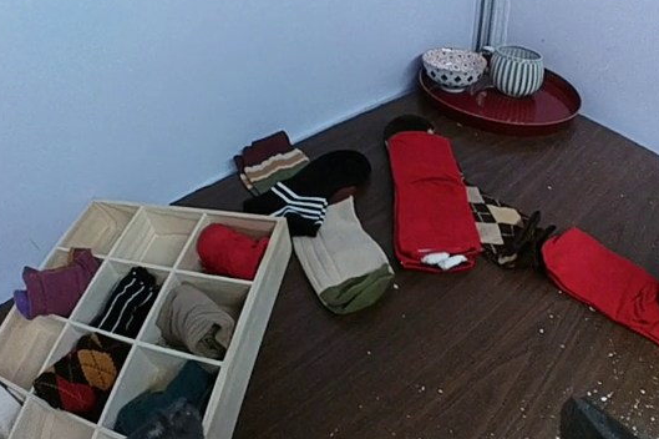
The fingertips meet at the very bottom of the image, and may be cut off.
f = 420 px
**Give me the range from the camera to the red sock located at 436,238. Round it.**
44 cm

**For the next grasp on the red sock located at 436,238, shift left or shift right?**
right

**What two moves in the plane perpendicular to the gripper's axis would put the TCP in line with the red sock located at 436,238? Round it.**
6 cm to the right; 12 cm down

